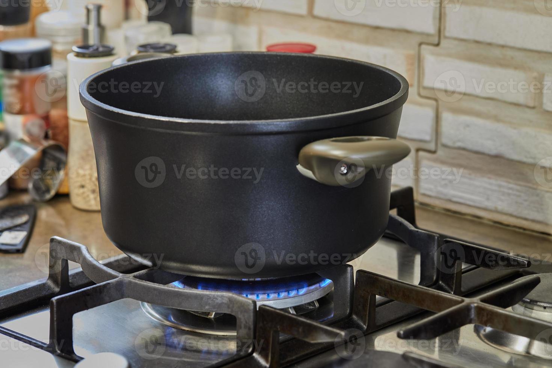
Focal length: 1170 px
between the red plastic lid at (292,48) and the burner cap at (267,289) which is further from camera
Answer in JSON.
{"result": "red plastic lid"}
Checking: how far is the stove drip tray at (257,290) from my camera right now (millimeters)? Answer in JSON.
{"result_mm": 895}
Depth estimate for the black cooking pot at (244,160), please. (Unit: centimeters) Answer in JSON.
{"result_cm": 81.0}
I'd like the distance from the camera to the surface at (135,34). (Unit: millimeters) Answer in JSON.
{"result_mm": 1247}
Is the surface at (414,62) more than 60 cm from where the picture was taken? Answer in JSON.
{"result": true}
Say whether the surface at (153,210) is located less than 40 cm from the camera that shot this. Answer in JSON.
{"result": false}
